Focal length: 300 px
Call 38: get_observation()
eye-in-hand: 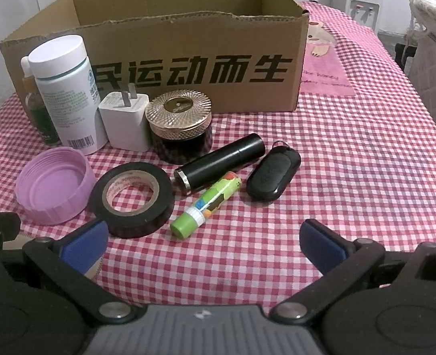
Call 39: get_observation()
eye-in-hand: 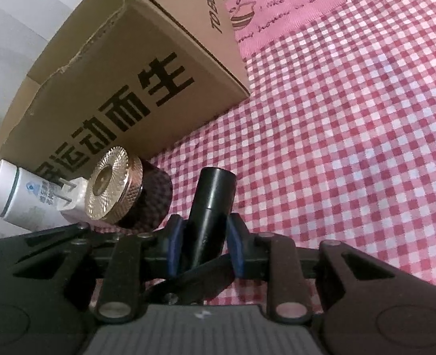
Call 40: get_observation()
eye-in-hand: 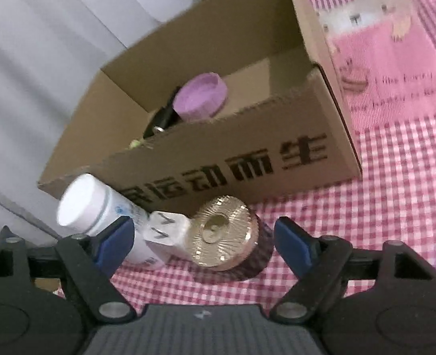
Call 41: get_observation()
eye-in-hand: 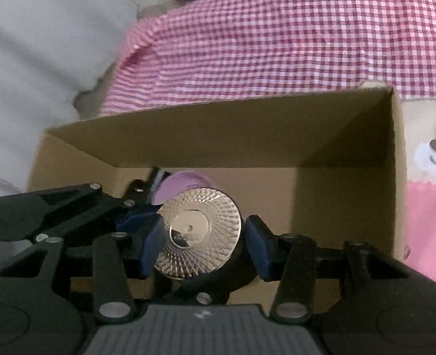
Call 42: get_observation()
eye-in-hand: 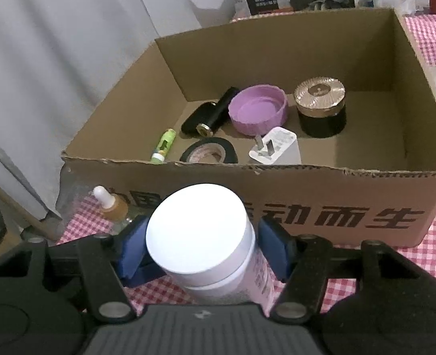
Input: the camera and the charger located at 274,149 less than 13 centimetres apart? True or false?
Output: false
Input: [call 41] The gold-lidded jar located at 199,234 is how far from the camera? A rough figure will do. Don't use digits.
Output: fourteen centimetres
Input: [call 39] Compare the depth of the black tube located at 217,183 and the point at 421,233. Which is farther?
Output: the black tube located at 217,183
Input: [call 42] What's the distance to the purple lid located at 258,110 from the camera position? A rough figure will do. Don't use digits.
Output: thirty-eight centimetres
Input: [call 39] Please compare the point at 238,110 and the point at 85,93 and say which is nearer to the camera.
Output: the point at 85,93
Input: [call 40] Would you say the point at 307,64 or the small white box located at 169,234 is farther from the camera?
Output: the point at 307,64
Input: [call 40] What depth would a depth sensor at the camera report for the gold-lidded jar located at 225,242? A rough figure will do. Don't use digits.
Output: twenty centimetres
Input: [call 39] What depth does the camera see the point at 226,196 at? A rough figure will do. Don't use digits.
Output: sixteen centimetres
